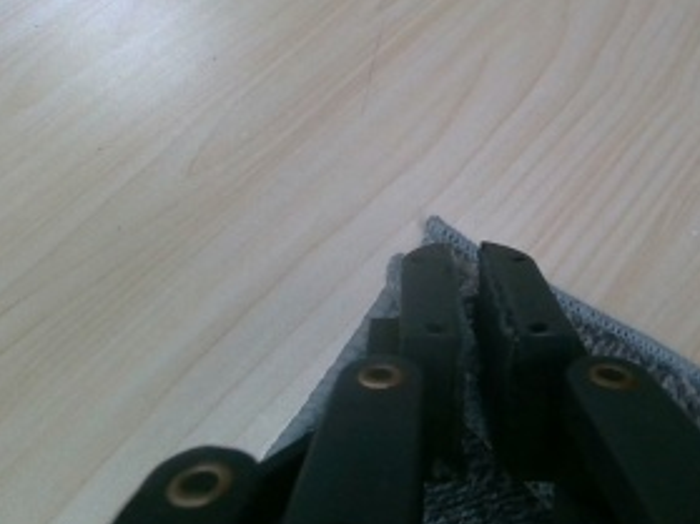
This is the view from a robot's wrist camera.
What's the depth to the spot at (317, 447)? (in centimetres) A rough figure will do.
6

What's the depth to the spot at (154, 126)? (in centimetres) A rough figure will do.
19

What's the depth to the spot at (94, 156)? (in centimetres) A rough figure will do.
19

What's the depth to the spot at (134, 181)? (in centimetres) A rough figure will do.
18

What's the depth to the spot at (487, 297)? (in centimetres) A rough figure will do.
9

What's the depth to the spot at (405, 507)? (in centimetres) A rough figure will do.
5

